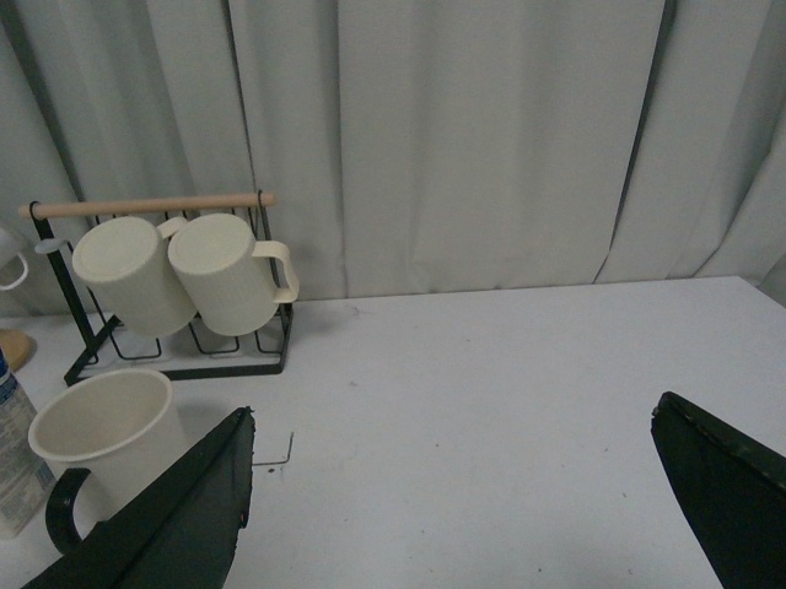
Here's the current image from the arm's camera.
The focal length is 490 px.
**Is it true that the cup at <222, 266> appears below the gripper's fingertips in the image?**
no

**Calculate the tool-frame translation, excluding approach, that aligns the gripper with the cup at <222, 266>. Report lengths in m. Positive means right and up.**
-0.155, -0.115

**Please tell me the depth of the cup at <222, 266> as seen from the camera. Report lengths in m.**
0.419

